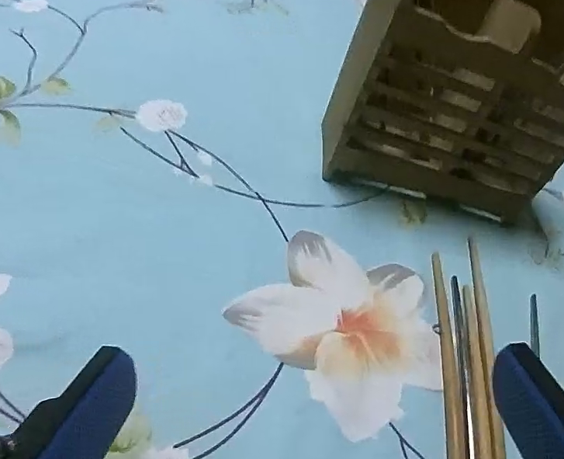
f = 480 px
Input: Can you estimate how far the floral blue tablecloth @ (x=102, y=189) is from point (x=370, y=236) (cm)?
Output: It's about 15 centimeters.
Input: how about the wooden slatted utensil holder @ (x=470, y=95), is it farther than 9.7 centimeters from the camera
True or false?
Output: true
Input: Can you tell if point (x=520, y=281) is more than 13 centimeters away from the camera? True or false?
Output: true
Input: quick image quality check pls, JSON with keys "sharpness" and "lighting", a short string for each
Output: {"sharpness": "slightly soft", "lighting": "adequate, holder side in shadow"}
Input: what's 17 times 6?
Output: it's 102
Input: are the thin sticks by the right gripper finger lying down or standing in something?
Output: They're lying flat on the cloth, roughly side by side.
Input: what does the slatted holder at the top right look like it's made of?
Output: wood or bamboo, by the look
